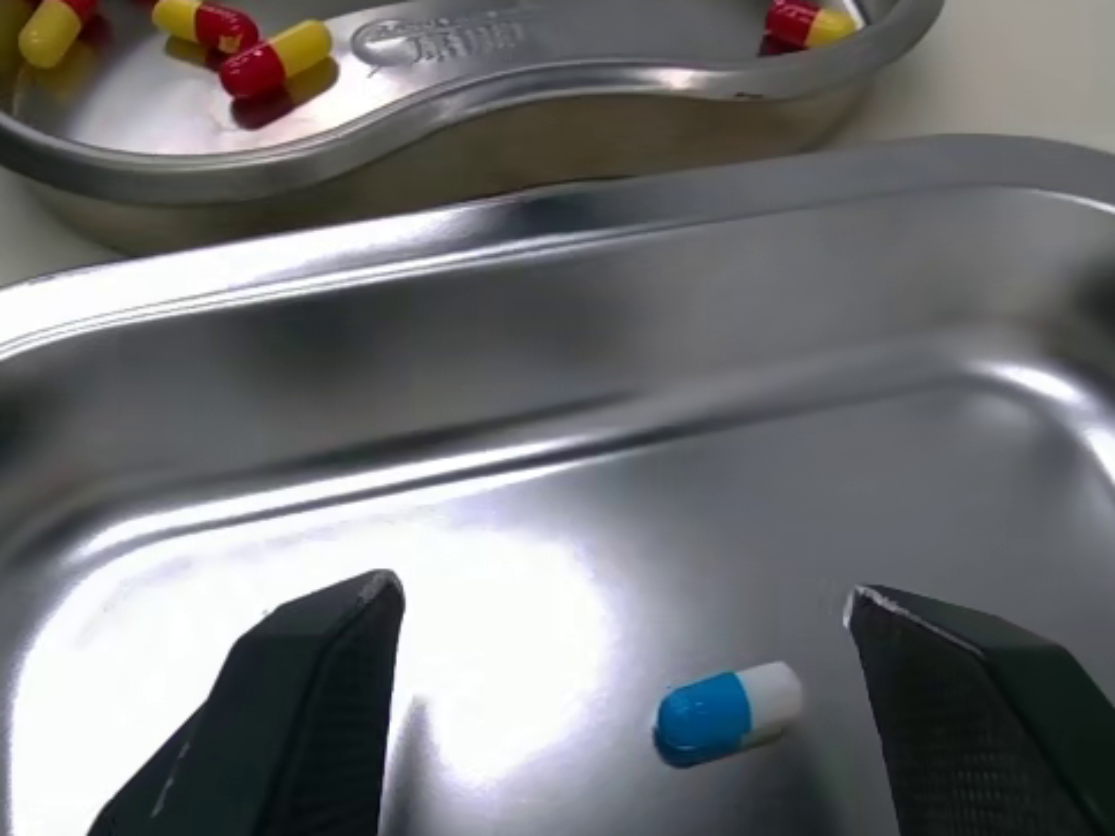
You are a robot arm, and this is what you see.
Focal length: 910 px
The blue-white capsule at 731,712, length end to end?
Estimated 2.0 cm.
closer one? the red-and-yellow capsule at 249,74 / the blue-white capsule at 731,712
The blue-white capsule sits closer.
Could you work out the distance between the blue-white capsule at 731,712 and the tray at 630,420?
About 4.5 cm, straight-line.
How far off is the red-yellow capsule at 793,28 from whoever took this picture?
It's about 16.8 cm away.
